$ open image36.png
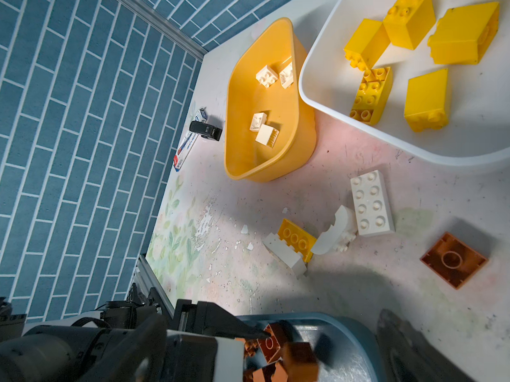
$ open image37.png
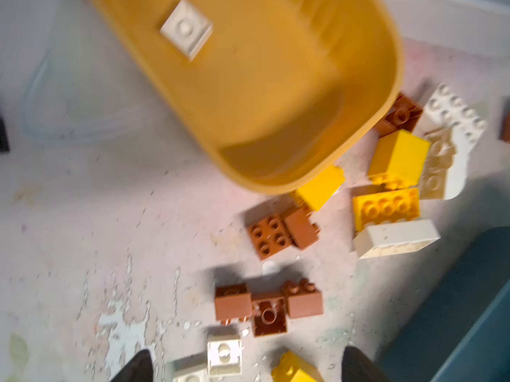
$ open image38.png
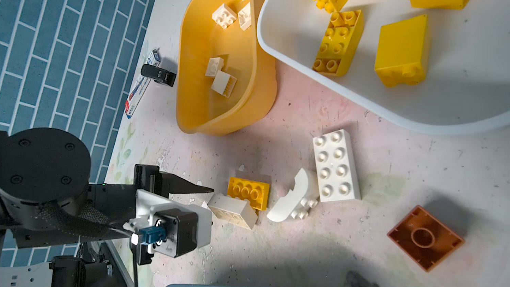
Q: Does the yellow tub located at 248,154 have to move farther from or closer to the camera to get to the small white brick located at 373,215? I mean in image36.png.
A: Closer.
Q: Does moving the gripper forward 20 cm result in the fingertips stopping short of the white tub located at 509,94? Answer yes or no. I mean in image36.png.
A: No.
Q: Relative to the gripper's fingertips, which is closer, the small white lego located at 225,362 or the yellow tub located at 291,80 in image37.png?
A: The small white lego.
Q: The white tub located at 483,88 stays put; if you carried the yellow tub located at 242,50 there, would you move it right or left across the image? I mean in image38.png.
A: Right.
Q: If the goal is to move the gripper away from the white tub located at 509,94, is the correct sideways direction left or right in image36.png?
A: Left.
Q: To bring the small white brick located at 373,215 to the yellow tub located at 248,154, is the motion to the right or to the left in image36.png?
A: Left.
